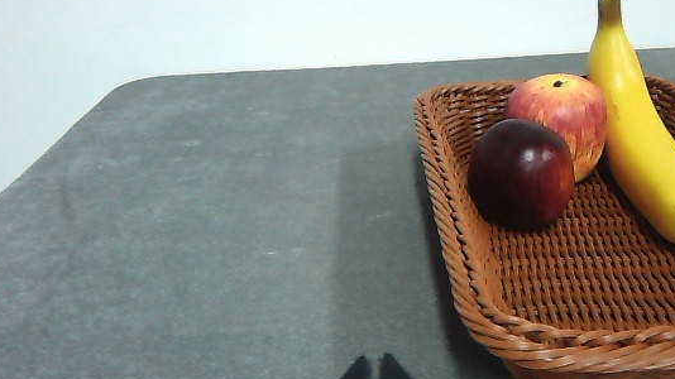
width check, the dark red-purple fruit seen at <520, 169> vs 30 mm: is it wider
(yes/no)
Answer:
yes
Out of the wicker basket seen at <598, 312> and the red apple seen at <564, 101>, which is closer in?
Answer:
the wicker basket
